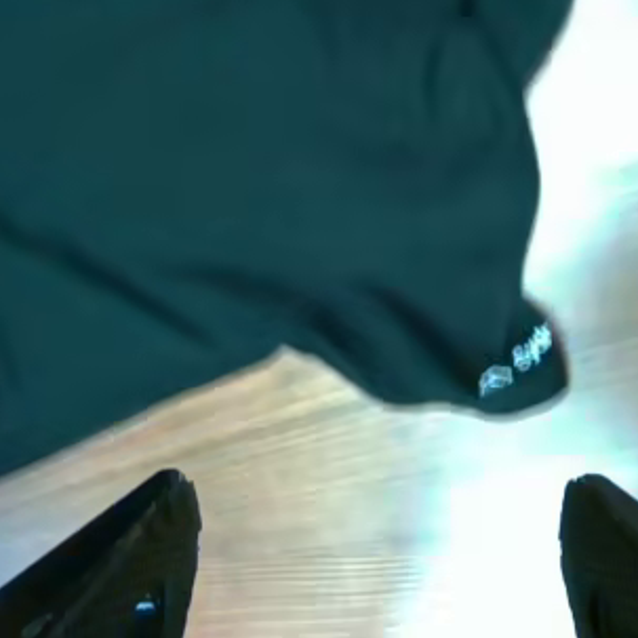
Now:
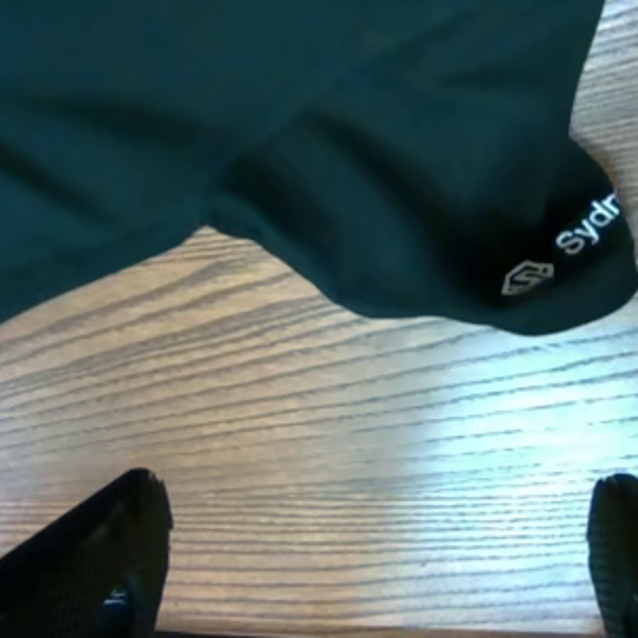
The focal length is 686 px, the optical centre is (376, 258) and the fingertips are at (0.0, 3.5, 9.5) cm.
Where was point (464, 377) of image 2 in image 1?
[458, 456]
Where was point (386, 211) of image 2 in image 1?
[407, 341]
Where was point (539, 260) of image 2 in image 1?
[502, 364]
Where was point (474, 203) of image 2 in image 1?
[462, 334]
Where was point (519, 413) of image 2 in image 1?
[494, 482]
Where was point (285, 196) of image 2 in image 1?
[340, 329]
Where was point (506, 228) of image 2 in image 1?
[484, 350]
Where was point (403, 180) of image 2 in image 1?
[417, 320]
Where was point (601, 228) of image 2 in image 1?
[541, 354]
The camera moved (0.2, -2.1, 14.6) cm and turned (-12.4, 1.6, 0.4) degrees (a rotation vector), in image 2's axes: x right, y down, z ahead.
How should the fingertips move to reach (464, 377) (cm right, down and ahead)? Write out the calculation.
Same point in image 1: (458, 456)
Lens distortion: small
Without the rotation = (458, 456) rotated by (12.4, -1.6, -0.4) degrees = (437, 302)
Disparity in y = 302 - 377 = -75 px
Pixels from centre = 302 - 258 = 44 px
Depth = (focal length · move down - pixels from centre · move ahead) / disparity = (686 · (-2.1) - 44 · 14.6) / (-75) = (-1440.6 - 642.4) / (-75) = -2083 / (-75) = 27.8 cm
Right of the camera = (x - centre x) · depth / focal length = (464 - 376) · 27.8 / 686 = 3.6 cm
Down from the camera = (y - centre y) · depth / focal length = (377 - 258) · 27.8 / 686 = 4.8 cm
Offset = (right, down, depth) - fingertips = (3.6, 4.8, 27.8) - (0.0, 3.5, 9.5) = (3.6, 1.3, 18.3) cm
Would closing now pinch that exact spot? no
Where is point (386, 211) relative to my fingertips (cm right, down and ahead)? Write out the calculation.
Same point in image 1: (407, 341)
Lens distortion: small
Without the rotation = (407, 341) rotated by (12.4, -1.6, -0.4) degrees = (388, 192)
Disparity in y = 192 - 211 = -19 px
Pixels from centre = 192 - 258 = -66 px
Depth = (focal length · move down - pixels from centre · move ahead) / disparity = (686 · (-2.1) - (-66) · 14.6) / (-19) = (-1440.6 - (-963.6)) / (-19) = -477 / (-19) = 25.1 cm
Right of the camera = (x - centre x) · depth / focal length = (386 - 376) · 25.1 / 686 = 0.4 cm
Down from the camera = (y - centre y) · depth / focal length = (211 - 258) · 25.1 / 686 = -1.7 cm
Offset = (right, down, depth) - fingertips = (0.4, -1.7, 25.1) - (0.0, 3.5, 9.5) = (0.4, -5.2, 15.6) cm
Would closing now pinch that exact spot? no
